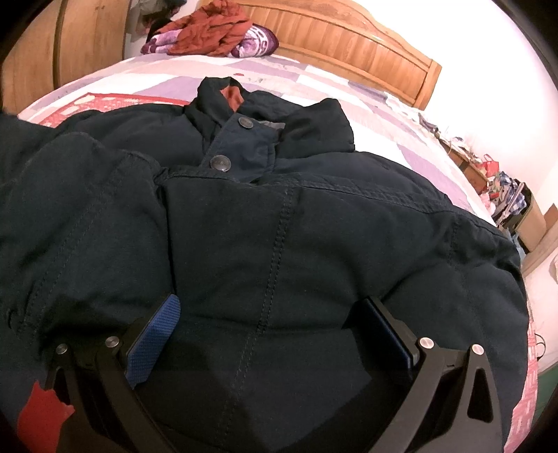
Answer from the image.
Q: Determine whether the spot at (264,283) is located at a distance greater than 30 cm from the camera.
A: no
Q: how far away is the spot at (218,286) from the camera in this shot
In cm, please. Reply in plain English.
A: It's roughly 10.8 cm from the lens.
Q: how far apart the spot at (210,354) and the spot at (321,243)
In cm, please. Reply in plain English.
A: Best guess: 7.9 cm.
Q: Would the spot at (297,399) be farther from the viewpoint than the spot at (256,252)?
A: no
